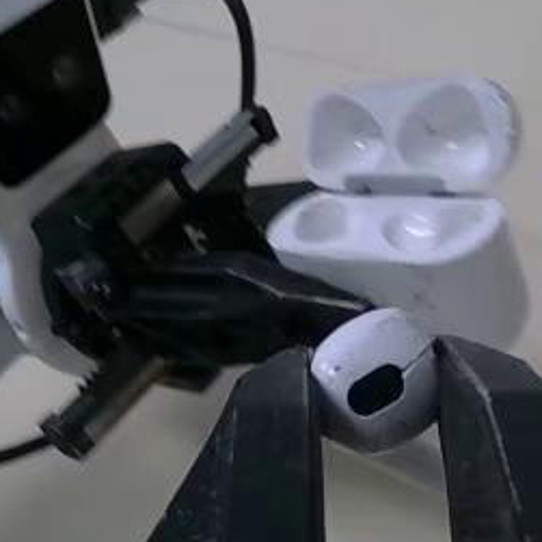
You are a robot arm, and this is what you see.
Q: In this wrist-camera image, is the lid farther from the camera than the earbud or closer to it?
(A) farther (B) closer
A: A
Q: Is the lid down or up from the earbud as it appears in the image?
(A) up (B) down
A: A
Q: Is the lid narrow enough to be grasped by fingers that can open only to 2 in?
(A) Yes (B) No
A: A
